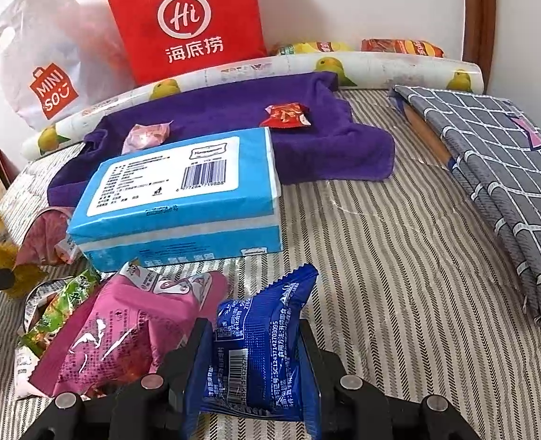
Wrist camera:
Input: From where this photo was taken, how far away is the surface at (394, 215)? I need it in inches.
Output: 9 in.
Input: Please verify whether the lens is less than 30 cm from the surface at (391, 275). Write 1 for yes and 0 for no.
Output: 1
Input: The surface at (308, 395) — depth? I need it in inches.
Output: 3 in.
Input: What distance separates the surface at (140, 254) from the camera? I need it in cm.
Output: 20 cm.
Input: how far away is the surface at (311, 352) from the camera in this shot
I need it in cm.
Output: 9 cm.
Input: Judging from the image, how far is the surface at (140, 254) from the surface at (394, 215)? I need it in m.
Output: 0.20 m.
